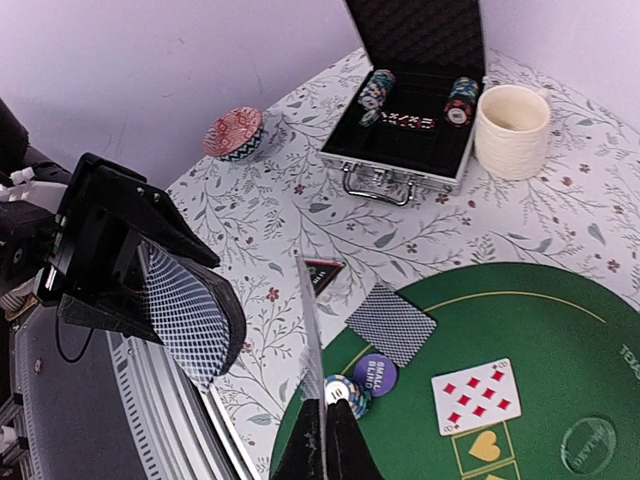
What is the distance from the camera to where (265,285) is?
443 millimetres

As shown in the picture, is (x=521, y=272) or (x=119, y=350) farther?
(x=119, y=350)

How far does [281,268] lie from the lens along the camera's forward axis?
17.57 inches

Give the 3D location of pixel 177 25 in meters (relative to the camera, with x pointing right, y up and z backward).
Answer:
(-0.258, 0.380, -0.491)

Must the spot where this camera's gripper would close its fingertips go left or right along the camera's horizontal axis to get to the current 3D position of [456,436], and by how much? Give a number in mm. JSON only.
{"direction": "right", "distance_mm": 132}

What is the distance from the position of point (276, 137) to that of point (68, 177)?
42.8cm

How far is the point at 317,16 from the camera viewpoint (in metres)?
0.607

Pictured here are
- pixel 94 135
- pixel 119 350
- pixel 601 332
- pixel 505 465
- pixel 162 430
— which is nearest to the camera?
pixel 505 465

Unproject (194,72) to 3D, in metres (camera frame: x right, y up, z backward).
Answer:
(-0.244, 0.317, -0.570)

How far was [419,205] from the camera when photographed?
42.1cm

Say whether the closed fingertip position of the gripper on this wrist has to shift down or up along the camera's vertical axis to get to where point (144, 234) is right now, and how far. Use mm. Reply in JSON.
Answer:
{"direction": "up", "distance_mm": 54}

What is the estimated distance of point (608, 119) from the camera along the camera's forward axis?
0.371 metres

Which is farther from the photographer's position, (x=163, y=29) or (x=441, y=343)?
(x=163, y=29)

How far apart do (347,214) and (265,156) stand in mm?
203

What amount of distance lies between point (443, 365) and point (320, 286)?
0.174 m

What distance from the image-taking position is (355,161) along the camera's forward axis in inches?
17.66

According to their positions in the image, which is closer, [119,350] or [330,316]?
[330,316]

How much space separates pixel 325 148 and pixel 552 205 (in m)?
0.319

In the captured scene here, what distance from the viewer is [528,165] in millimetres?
358

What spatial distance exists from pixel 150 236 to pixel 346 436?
0.480 feet

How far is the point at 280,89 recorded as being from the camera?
689 millimetres

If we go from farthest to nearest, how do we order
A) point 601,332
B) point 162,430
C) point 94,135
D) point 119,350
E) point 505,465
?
point 94,135
point 119,350
point 162,430
point 601,332
point 505,465

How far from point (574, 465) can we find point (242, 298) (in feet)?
1.456

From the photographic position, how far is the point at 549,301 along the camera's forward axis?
30.7 centimetres

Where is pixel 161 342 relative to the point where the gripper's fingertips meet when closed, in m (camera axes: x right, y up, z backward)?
(-0.096, -0.009, -0.086)

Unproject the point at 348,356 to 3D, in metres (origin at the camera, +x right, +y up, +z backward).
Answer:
(0.029, -0.130, -0.358)

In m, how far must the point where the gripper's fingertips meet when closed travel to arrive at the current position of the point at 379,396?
0.265
